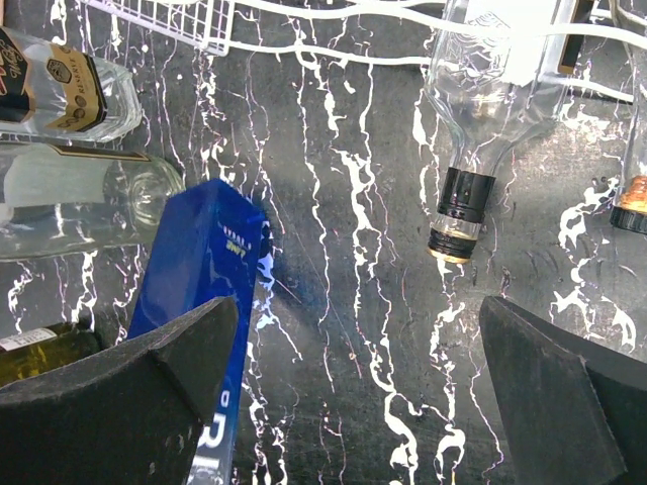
- Between the bottle at [32, 199] and the image centre, which has the smaller pixel x-coordinate, the centre or the object?
= the object
- Suppose the bottle at [32, 199] gets nudged to the left in the picture; would it end up more centred?
= no
